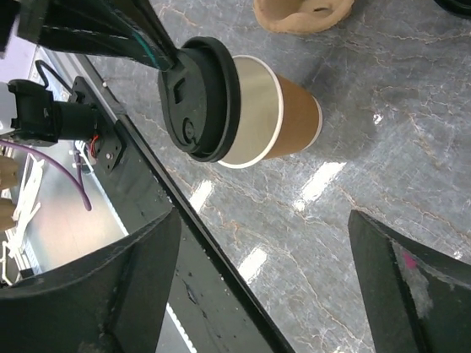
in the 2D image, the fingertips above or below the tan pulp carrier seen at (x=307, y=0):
below
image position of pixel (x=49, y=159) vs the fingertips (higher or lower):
higher
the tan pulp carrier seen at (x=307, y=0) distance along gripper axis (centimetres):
25.6
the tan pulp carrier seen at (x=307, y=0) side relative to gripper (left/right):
right
